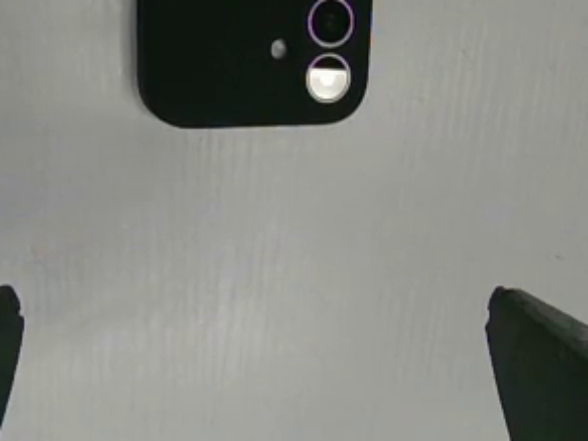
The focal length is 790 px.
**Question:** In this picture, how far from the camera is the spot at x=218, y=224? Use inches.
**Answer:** Approximately 10.3 in.

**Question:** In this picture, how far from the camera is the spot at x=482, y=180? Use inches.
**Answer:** Approximately 11.7 in.

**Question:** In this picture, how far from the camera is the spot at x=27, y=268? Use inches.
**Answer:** Approximately 9.5 in.

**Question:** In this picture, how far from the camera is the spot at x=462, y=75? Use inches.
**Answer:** Approximately 11.1 in.

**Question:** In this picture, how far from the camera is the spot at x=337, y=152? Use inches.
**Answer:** Approximately 10.7 in.

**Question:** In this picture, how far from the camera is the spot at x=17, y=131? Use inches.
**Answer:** Approximately 9.0 in.

